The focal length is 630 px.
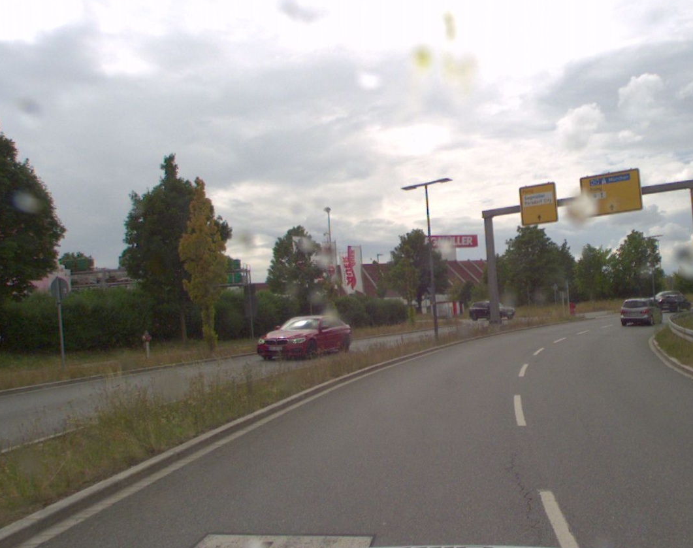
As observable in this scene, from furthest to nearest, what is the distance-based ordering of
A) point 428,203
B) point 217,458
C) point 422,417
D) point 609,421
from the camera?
point 428,203 > point 422,417 > point 609,421 > point 217,458

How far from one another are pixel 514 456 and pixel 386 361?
11.6 meters

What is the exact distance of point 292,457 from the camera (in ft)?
22.0

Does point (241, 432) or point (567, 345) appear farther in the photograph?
point (567, 345)

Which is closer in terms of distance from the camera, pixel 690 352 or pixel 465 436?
pixel 465 436

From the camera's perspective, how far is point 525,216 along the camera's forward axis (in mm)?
33264

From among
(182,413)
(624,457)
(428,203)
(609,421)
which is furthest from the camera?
(428,203)

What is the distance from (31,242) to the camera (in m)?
26.0

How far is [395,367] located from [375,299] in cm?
3357

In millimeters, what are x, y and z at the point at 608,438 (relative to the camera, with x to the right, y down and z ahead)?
(3053, 1874, 6886)

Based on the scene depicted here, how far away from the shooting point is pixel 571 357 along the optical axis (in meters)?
17.8

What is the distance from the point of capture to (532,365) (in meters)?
15.8

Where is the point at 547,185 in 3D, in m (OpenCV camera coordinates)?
(10.86, -4.65, 32.72)

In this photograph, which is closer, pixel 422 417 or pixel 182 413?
pixel 422 417

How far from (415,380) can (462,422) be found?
5.17m

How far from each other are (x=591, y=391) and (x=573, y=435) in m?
4.08

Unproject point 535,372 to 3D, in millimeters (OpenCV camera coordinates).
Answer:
(4470, 2251, 14158)

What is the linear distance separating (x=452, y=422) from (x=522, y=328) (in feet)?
92.6

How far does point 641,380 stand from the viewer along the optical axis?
12178 millimetres

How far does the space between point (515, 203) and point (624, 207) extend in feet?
18.6

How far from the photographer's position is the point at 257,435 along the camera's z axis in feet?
26.2

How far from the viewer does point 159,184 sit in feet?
115

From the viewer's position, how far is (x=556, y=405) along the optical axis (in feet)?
31.2
